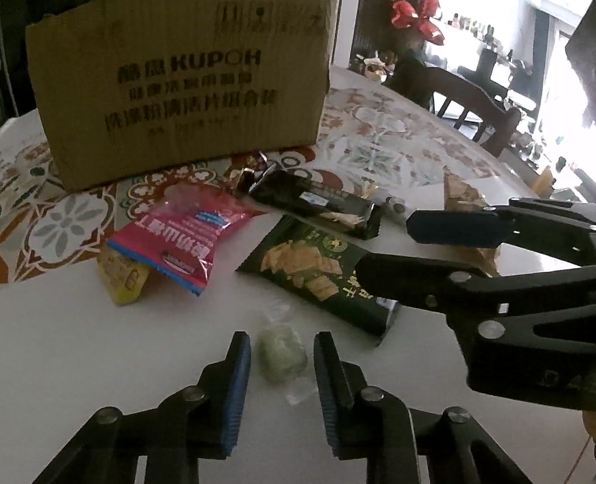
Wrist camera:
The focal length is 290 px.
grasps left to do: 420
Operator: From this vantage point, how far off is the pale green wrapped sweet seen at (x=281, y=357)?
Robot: About 116 millimetres
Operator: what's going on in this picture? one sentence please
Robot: black gripper jaws are positioned around a small clear-wrapped sweet on a table, with several snack packets and a cardboard box behind it.
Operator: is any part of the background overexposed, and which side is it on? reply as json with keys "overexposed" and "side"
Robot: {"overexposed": true, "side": "right"}
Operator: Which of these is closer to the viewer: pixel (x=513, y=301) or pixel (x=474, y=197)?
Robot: Pixel (x=513, y=301)
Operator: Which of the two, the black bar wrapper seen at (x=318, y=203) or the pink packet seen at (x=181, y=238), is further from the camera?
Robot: The black bar wrapper
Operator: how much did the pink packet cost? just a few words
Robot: can't tell from the photo
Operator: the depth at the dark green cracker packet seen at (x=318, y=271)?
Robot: About 147 millimetres
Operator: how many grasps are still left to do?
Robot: there are 420 grasps left to do.
